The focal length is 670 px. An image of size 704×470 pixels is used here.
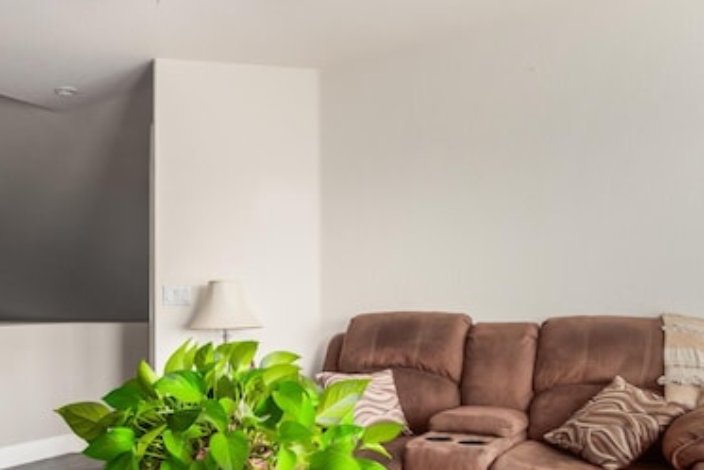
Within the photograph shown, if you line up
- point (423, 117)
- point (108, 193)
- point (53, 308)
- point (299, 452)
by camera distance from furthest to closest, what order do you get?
point (53, 308)
point (108, 193)
point (423, 117)
point (299, 452)

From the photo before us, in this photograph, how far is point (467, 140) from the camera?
148 inches

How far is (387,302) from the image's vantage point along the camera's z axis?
151 inches

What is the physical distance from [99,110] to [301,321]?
2070 millimetres

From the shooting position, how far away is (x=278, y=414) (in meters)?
1.17

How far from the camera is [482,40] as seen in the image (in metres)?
3.74

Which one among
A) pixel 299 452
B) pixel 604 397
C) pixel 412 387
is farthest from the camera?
pixel 412 387

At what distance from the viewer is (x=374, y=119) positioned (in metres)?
4.00

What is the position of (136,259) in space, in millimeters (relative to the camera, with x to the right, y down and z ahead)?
(-1818, 204, 5516)

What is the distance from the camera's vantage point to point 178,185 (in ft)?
12.6

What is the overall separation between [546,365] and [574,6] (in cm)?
172

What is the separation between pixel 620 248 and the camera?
3.35m

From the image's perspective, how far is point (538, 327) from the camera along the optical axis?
3296 millimetres

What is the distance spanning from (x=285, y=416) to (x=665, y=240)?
2.61 m

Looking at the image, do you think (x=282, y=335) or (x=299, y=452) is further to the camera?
(x=282, y=335)

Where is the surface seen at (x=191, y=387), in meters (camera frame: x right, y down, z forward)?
(-0.28, 0.27, 1.14)

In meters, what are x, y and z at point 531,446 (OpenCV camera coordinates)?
(0.70, 0.84, 2.72)

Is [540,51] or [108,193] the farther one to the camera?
[108,193]

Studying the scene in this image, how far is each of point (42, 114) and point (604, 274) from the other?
3810 mm

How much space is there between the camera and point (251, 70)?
404cm

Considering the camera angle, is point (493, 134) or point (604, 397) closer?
point (604, 397)

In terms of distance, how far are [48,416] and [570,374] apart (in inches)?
133

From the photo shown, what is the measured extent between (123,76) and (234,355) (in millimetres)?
3245
